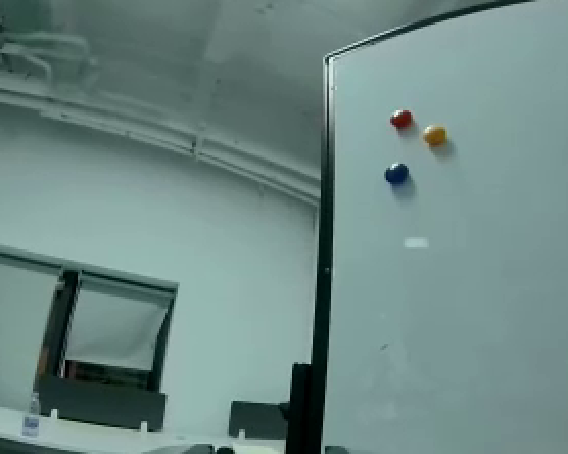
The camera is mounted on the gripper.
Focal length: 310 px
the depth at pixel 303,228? 280cm
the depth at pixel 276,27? 216cm
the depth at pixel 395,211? 37cm
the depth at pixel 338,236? 39cm
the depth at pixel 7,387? 139cm
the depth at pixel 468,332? 26cm
